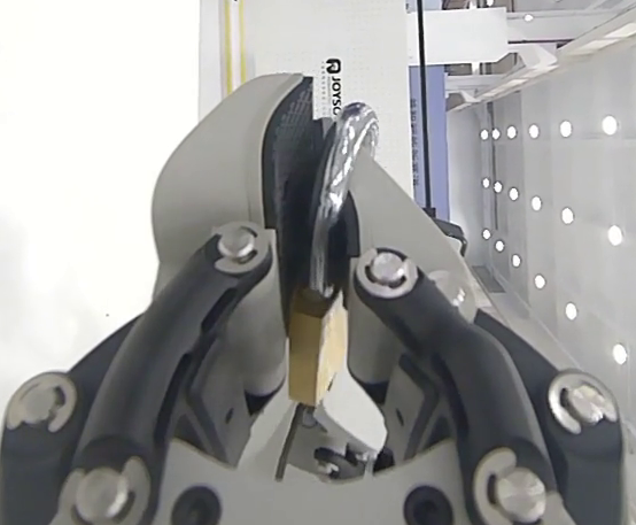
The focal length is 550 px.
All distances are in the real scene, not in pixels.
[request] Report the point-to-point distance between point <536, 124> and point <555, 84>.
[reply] 2.2 feet
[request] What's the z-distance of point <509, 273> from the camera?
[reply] 27.6 feet
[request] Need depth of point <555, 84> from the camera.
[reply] 23.6 feet
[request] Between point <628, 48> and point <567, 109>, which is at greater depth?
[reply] Point <567, 109>
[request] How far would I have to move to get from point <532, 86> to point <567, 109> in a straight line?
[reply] 2.6 feet
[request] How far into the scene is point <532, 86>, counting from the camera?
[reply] 25.1 feet
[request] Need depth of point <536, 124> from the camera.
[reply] 25.2 feet
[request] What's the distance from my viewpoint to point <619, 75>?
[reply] 20.3 feet
